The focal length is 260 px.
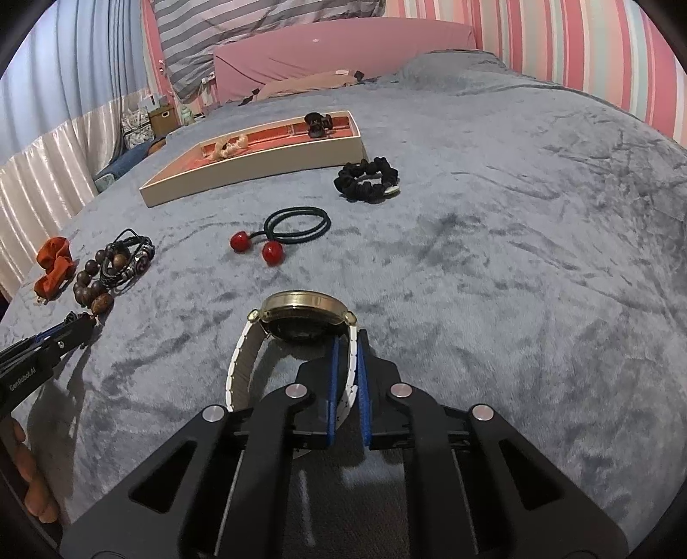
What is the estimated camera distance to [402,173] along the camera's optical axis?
27.3cm

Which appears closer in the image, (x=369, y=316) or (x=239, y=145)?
(x=369, y=316)

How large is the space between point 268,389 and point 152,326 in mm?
108

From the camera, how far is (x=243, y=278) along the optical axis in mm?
180

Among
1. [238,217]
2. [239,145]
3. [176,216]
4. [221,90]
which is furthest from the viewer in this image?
[221,90]

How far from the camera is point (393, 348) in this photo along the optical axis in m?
0.13

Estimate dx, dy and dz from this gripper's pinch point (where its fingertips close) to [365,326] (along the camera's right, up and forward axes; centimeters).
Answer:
(1.1, 0.8, 1.6)

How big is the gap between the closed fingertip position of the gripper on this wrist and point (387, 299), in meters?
0.04

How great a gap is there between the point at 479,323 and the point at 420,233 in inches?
3.39

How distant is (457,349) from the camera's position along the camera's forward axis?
126mm

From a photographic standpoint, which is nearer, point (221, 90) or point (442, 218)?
point (442, 218)

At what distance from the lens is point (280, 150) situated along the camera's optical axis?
0.946 feet

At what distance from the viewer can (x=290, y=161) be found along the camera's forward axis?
0.985ft

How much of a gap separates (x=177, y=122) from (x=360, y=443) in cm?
262.9

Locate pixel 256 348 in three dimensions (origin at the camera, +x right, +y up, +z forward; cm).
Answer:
(-4.2, -3.6, 12.1)

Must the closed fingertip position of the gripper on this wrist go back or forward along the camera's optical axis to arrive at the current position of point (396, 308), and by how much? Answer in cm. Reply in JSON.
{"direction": "forward", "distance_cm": 2.2}

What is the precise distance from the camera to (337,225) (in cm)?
21.5

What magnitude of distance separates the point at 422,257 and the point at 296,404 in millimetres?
138

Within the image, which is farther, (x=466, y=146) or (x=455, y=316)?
(x=466, y=146)

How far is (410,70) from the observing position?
1225mm

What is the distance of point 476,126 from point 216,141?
534mm

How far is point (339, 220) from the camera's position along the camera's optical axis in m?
0.22

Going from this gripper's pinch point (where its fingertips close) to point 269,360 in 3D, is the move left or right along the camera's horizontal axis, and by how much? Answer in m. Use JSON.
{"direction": "left", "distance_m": 0.040}

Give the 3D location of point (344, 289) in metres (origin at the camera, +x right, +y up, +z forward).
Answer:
(0.000, -0.009, 0.165)

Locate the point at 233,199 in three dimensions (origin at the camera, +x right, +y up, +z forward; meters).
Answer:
(-0.123, 0.083, 0.271)

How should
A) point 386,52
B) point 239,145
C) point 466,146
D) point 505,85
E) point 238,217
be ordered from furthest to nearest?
point 386,52 → point 505,85 → point 239,145 → point 466,146 → point 238,217

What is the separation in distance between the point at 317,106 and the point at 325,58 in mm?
1198
